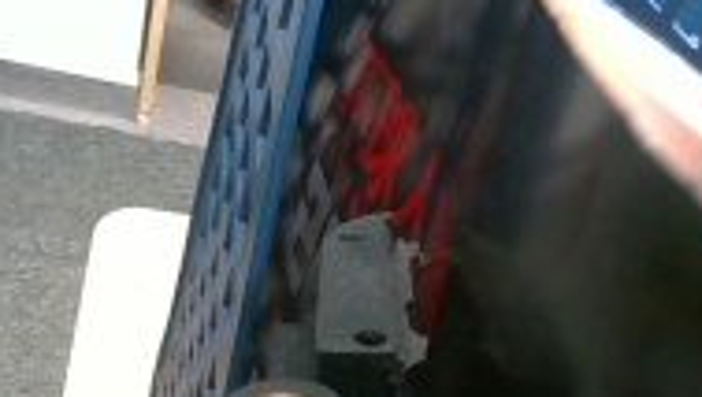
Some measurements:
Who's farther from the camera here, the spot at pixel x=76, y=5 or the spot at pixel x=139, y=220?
spot at pixel x=76, y=5

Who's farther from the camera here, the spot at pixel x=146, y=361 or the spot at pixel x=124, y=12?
spot at pixel x=124, y=12

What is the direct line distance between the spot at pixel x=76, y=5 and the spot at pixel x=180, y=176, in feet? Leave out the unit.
1.2

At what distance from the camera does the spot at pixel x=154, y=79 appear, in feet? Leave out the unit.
5.2

